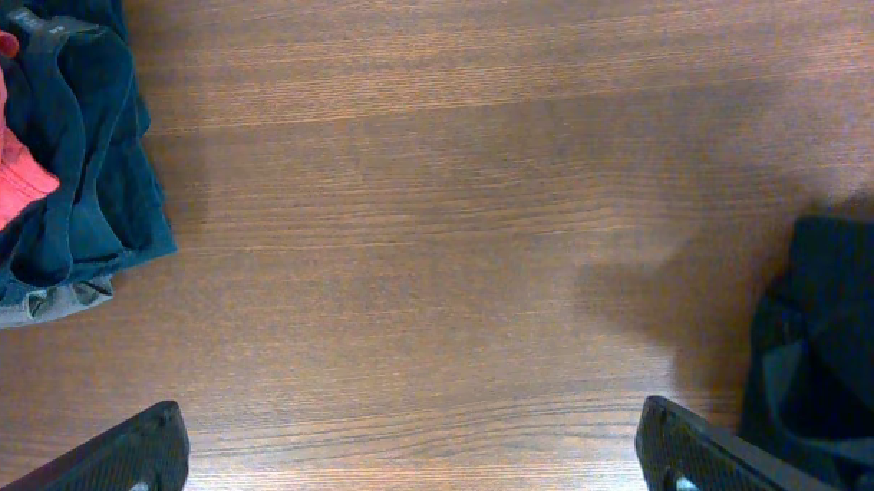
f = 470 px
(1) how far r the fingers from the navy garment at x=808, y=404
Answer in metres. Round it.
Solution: 0.37 m
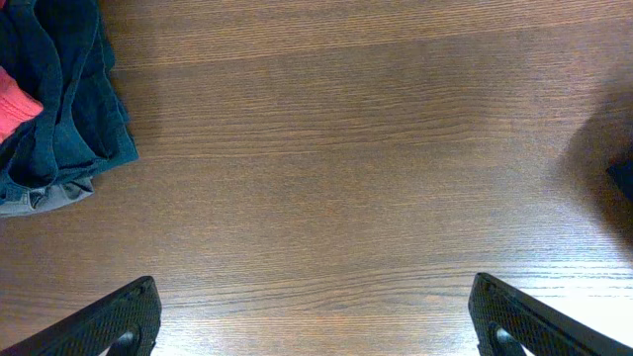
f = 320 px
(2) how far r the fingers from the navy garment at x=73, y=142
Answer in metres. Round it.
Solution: 0.31 m
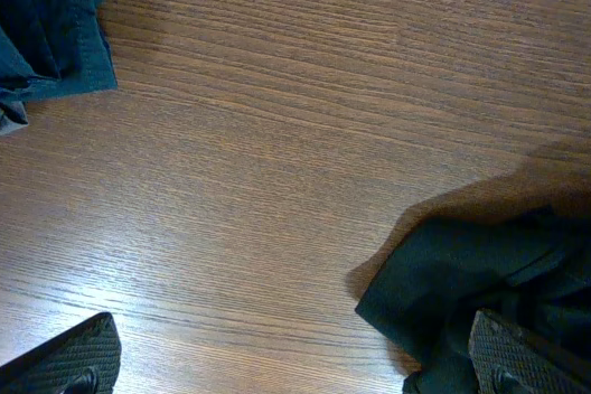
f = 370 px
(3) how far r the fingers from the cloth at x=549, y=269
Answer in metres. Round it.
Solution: 0.17 m
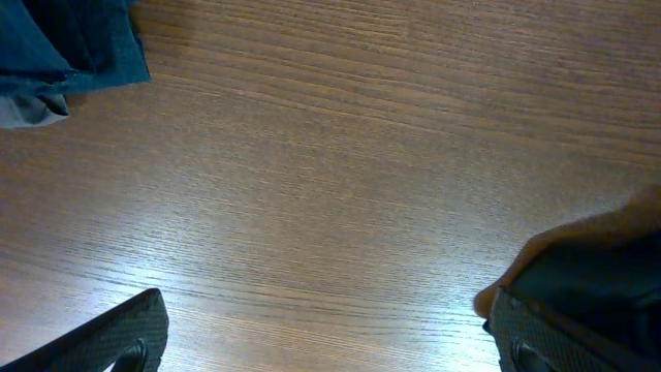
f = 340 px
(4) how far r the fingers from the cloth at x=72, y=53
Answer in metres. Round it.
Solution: 0.19 m
